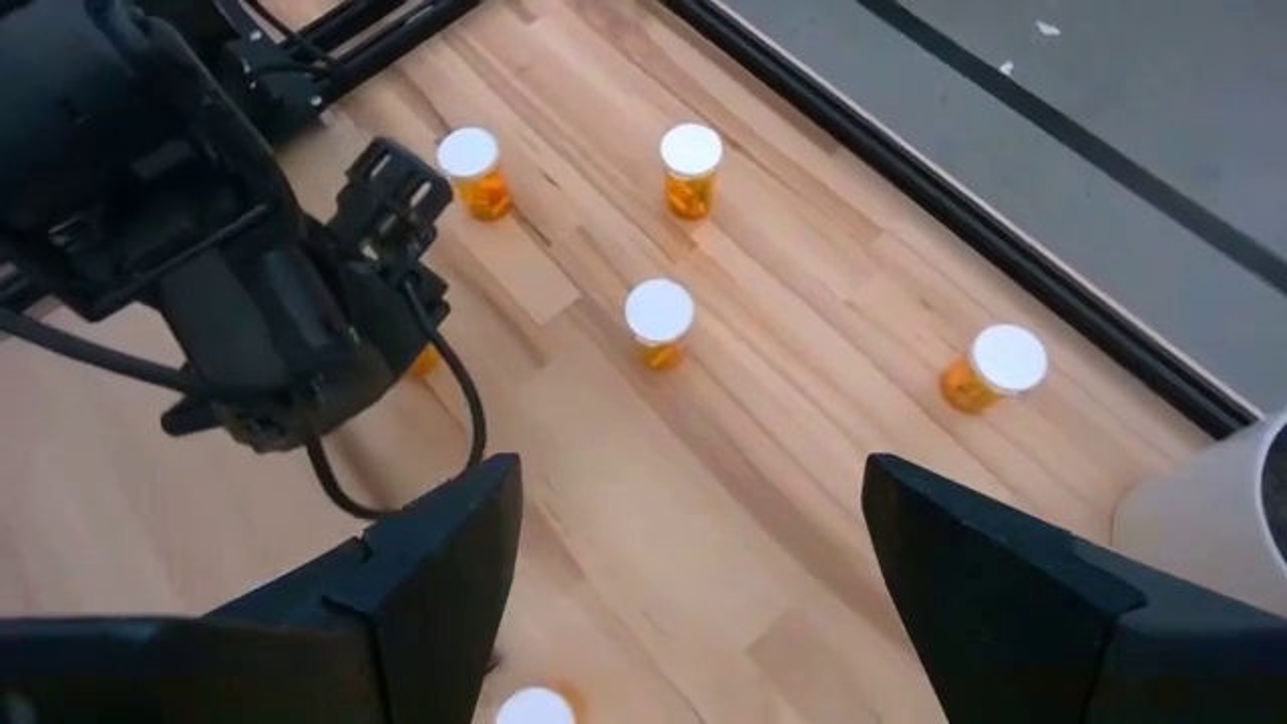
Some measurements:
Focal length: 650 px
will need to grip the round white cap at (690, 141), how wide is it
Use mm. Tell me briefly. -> Maybe 46 millimeters.
